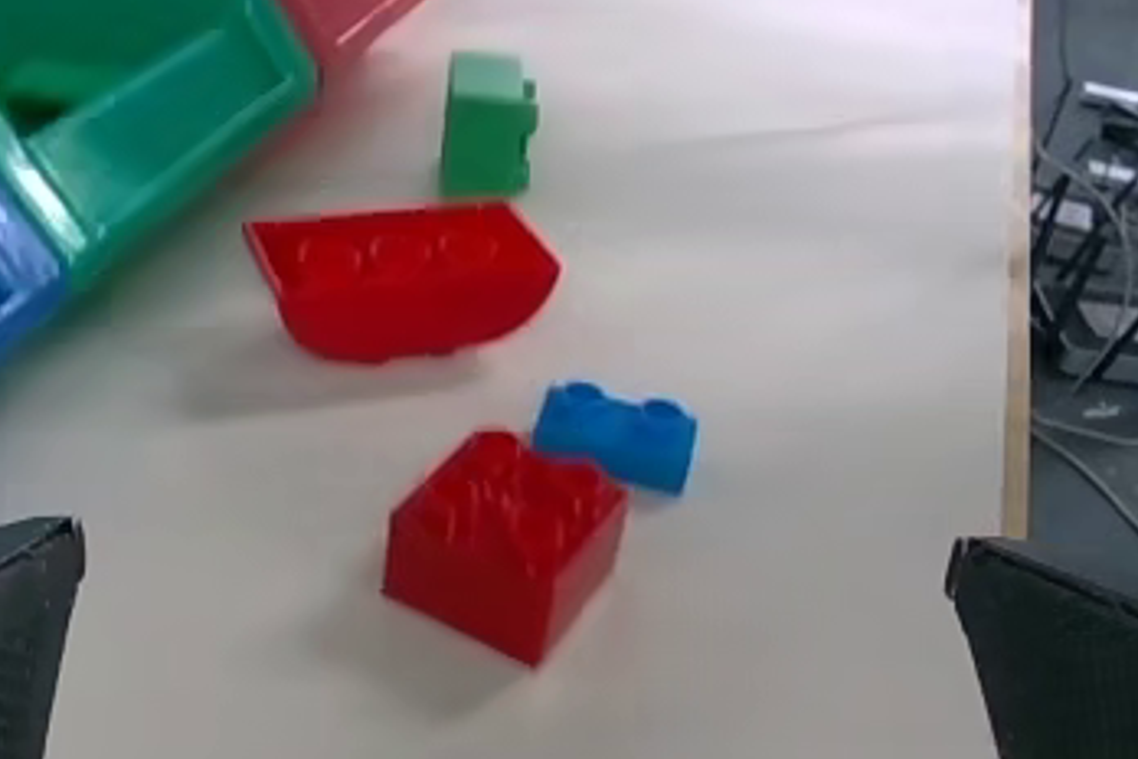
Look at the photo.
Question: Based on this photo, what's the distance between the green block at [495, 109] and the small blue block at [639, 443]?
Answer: about 128 mm

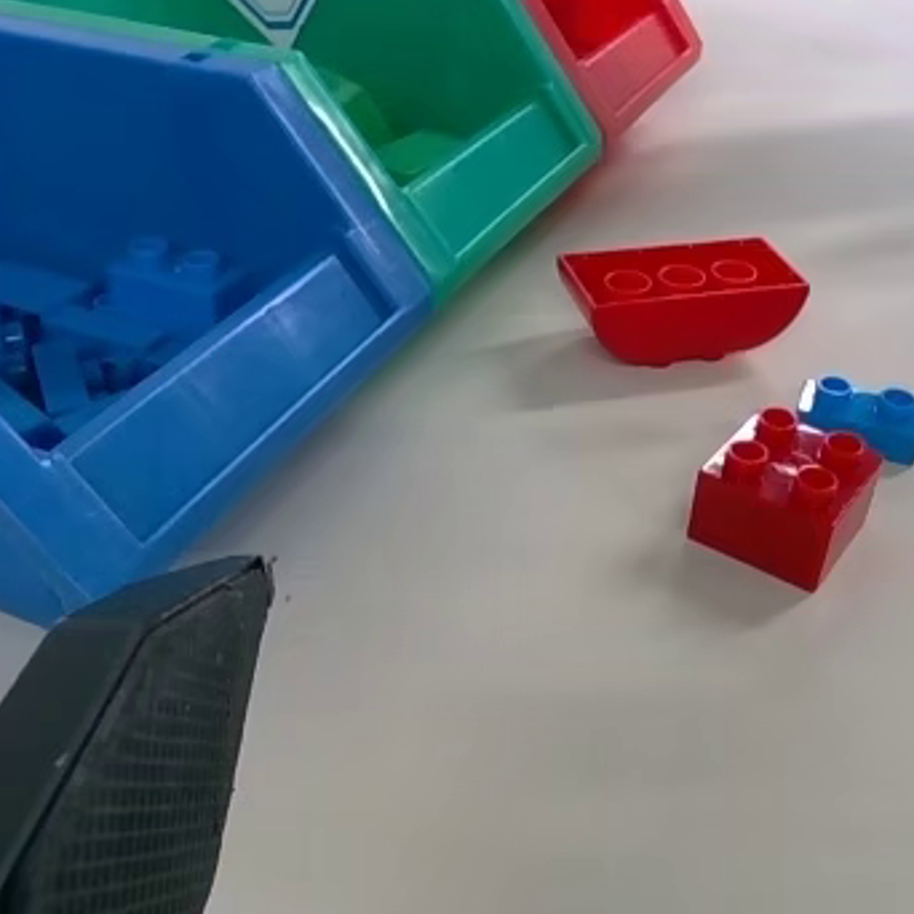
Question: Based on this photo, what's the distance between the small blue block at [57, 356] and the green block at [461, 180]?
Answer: about 114 mm

